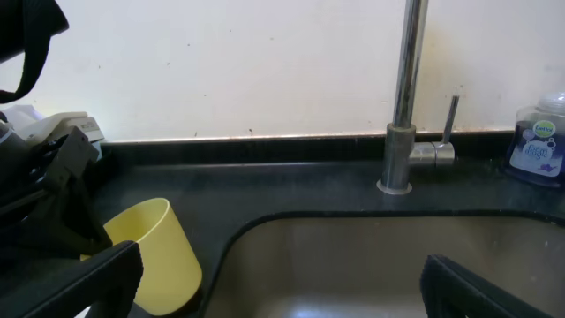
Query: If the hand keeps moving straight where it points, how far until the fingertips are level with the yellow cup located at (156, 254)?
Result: 0.093 meters
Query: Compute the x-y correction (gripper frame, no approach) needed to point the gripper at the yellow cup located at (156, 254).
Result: 0.100 meters left, then 0.095 meters down
